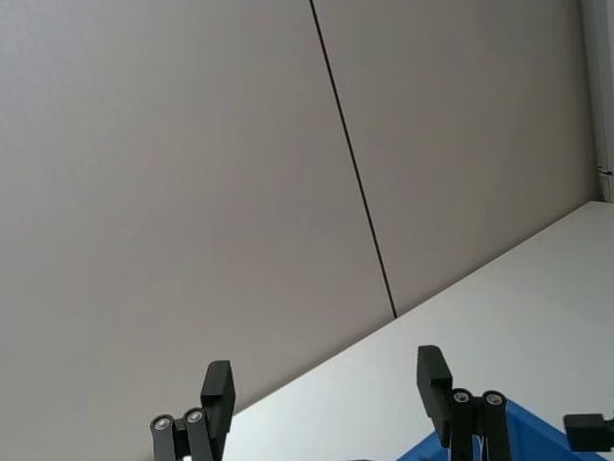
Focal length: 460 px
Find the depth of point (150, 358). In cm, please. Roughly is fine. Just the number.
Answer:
45
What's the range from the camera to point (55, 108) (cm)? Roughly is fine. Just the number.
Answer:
39
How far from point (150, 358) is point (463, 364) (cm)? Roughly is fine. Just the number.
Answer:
32
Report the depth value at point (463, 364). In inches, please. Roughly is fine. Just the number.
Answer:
19
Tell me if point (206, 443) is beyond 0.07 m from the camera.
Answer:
yes
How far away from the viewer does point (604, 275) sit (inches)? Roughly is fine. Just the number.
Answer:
22
